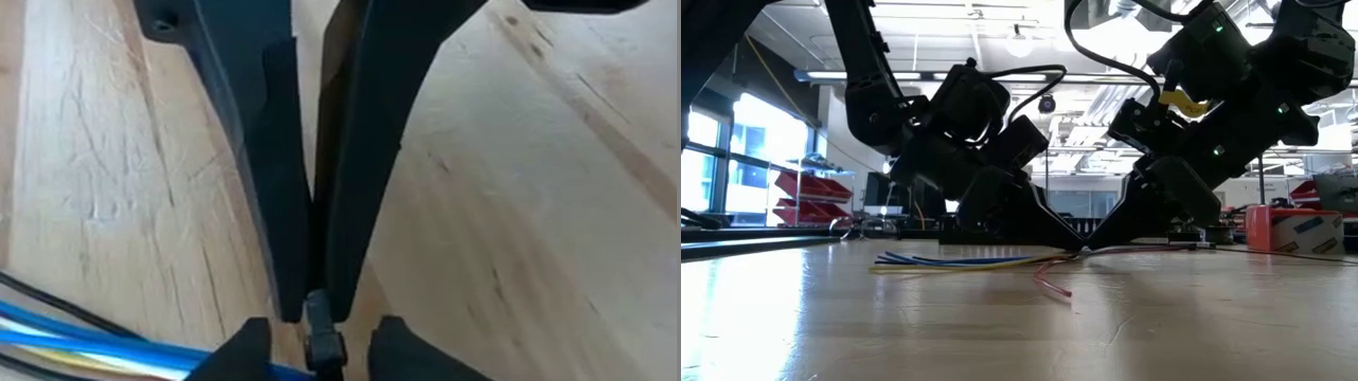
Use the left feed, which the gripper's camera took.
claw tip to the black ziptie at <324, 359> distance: 0.006 metres
